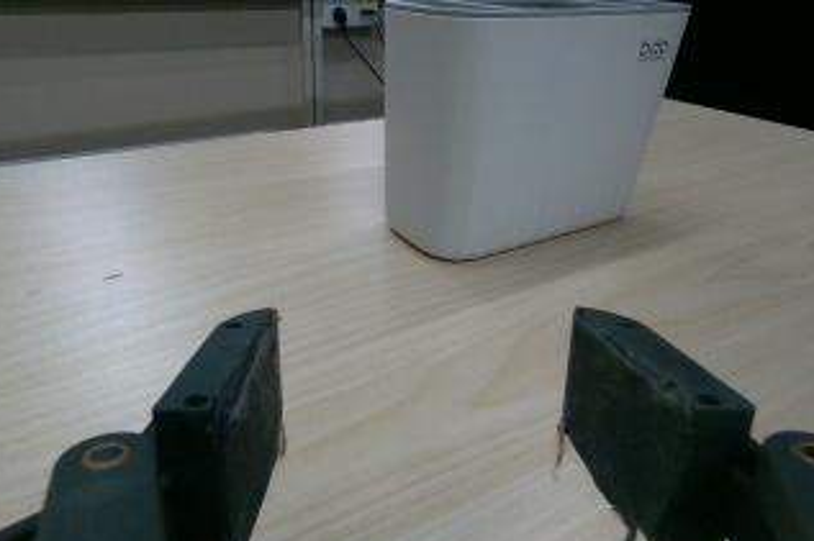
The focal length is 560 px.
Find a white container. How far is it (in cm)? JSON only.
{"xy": [530, 80], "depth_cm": 23.7}
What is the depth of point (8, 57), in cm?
118.0
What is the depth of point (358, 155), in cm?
42.3
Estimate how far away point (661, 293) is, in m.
0.263
